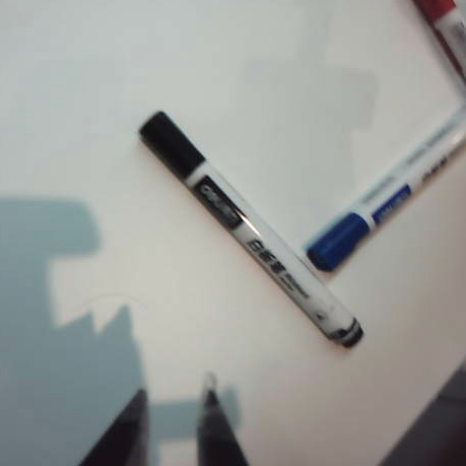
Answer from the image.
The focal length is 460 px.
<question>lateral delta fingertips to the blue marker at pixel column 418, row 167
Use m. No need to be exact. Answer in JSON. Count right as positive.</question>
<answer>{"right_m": 0.11}</answer>
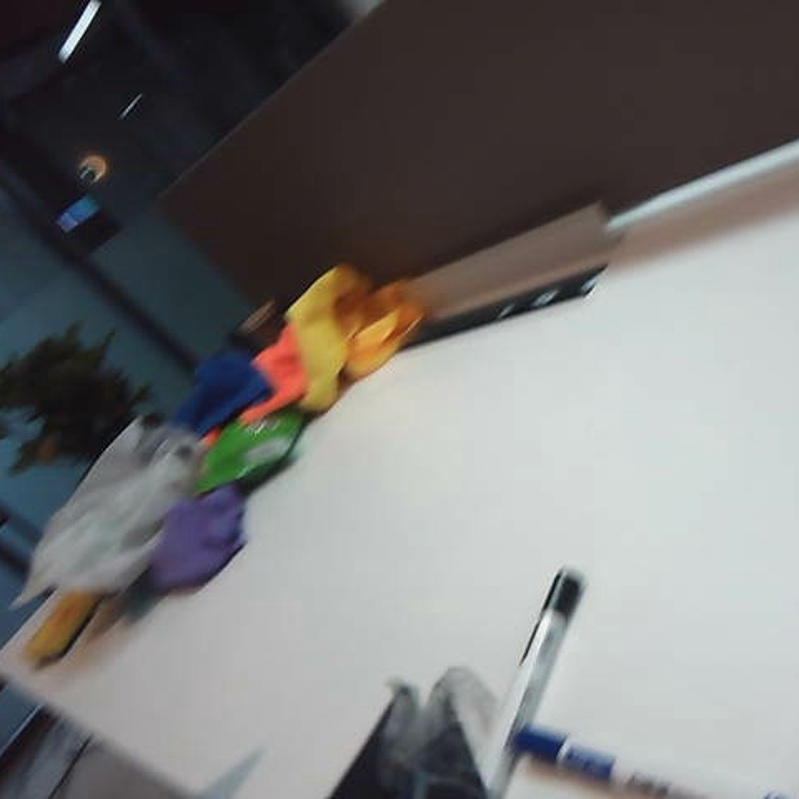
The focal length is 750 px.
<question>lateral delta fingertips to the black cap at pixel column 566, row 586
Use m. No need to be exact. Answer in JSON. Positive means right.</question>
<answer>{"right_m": 0.04}</answer>
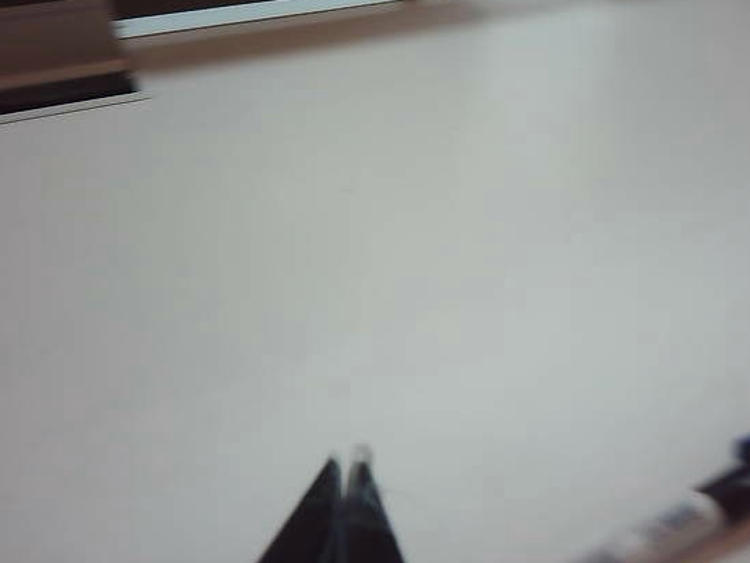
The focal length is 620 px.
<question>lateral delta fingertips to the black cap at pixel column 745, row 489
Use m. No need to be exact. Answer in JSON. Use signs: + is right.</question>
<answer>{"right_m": 0.13}</answer>
